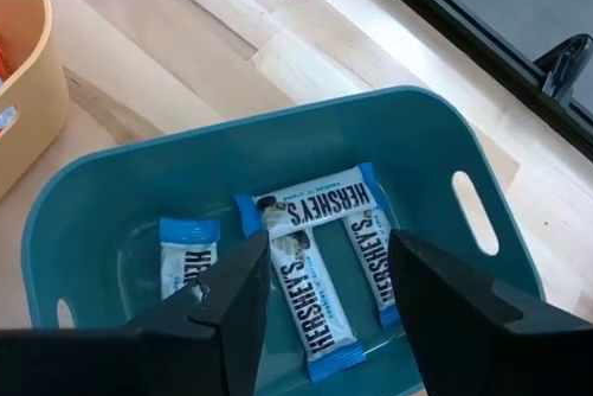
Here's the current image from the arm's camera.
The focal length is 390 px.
Query: To back away from the teal bin at (178, 174), should the gripper move toward the right or left side of the image?
Result: Right
Query: Stitching this image onto the right end of a panorama, would the teal bin at (178, 174) sit nearer the stitch line than the far edge?
Result: Yes
